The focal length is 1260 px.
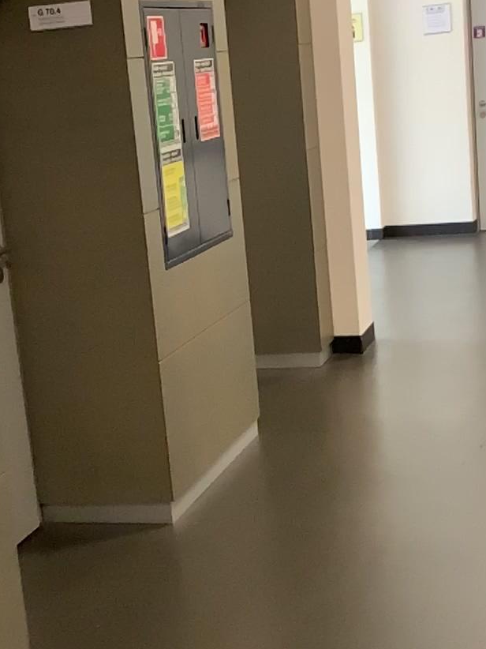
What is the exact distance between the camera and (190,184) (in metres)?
4.71

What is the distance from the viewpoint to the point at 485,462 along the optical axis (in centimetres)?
468

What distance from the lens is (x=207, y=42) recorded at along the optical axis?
16.1 feet

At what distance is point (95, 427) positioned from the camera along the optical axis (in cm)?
433

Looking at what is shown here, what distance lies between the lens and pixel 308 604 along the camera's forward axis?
3.64 metres

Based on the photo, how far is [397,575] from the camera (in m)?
3.78

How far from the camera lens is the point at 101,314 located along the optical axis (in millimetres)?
4225

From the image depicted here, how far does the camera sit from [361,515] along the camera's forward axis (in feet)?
14.0
